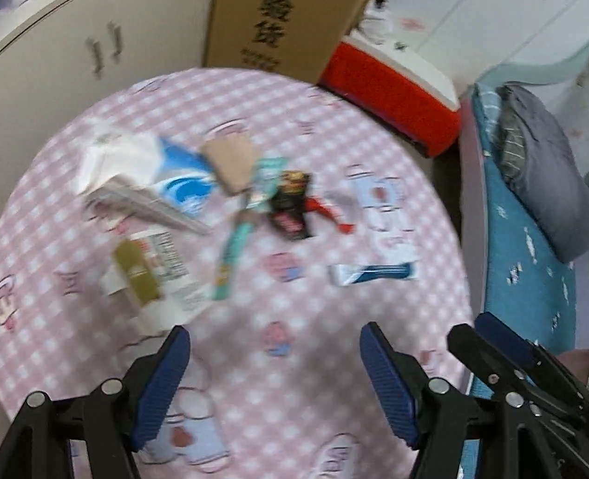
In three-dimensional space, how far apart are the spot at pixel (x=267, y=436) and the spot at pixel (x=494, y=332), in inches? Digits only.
8
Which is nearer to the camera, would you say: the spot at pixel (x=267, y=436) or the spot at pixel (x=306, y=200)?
spot at pixel (x=267, y=436)
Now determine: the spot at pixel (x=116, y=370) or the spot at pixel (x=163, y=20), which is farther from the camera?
spot at pixel (x=163, y=20)
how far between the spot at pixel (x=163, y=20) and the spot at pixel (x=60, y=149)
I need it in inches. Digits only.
25
